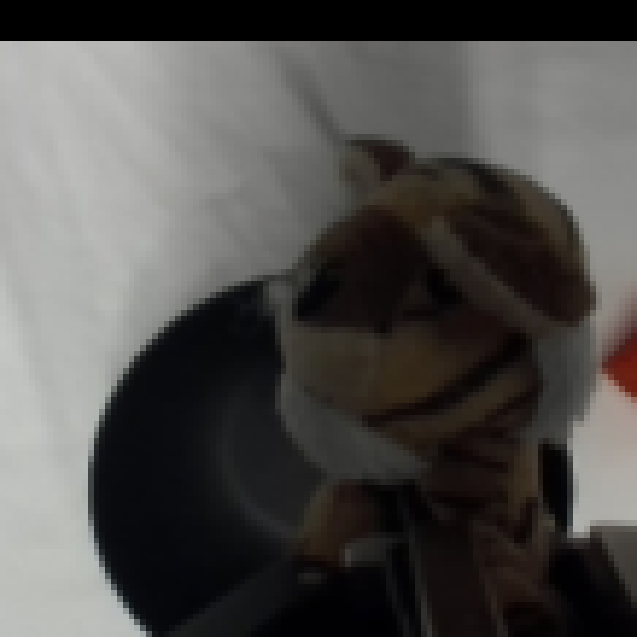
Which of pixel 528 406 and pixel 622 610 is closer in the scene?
pixel 622 610

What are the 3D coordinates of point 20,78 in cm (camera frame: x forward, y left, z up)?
(28.4, 11.4, 9.0)

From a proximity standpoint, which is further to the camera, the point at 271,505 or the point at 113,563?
the point at 271,505

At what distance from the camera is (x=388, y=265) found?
122 mm

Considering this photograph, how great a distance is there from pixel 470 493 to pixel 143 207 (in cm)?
21.2

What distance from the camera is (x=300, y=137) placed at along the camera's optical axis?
285 millimetres

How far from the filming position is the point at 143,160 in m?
0.288

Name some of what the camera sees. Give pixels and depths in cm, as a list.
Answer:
- tiger [441, 353]: 11.8 cm
- bowl [195, 487]: 29.6 cm

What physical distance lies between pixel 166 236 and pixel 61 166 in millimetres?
48

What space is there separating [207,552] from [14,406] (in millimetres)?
107

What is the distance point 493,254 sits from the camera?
0.395ft

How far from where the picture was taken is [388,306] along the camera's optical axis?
0.391 feet

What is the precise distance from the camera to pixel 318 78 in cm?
28.1

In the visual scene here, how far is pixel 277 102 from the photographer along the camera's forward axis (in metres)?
0.283

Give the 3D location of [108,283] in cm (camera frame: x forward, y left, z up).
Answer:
(29.8, 8.8, 1.4)

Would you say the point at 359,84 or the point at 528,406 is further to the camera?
the point at 359,84

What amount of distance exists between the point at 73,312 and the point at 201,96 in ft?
0.335

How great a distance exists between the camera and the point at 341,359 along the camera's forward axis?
120 millimetres
